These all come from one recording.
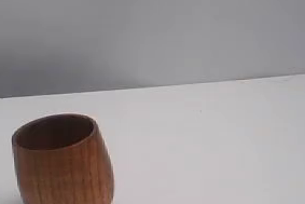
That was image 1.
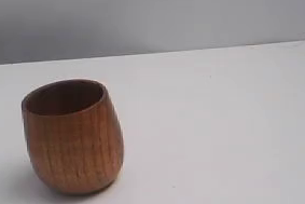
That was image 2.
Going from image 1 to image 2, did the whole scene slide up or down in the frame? Up
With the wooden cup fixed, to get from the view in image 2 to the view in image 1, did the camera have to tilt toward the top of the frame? Yes
